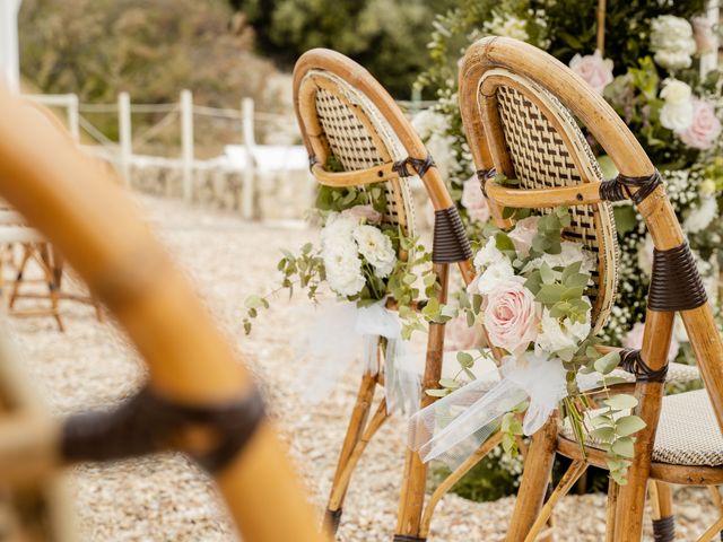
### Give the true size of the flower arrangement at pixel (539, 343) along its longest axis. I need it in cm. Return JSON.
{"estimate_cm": 38}

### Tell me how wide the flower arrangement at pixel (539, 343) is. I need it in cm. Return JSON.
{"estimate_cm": 24}

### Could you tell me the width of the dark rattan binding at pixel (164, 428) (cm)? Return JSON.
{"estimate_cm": 4}

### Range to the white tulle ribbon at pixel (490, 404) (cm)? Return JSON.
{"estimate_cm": 188}

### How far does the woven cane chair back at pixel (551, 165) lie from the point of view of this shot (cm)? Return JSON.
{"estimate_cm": 183}

